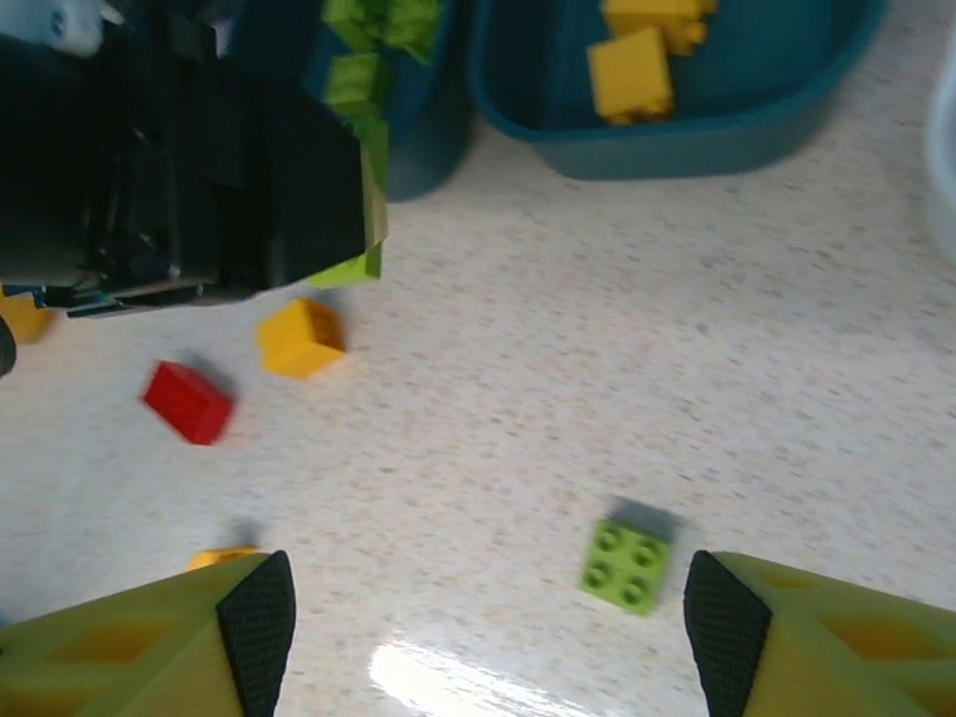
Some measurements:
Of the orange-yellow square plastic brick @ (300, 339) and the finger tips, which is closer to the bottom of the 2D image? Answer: the finger tips
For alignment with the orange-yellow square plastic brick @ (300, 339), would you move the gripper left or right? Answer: left
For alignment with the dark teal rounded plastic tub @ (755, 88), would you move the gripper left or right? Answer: right
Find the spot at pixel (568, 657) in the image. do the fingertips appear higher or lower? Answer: higher
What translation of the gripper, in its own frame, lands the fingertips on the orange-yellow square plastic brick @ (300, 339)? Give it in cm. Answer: left: 10.4 cm, down: 6.1 cm and forward: 23.4 cm
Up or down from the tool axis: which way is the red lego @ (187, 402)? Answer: down
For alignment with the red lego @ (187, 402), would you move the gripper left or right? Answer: left
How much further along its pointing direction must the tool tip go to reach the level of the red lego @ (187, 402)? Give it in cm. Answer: 25.6 cm
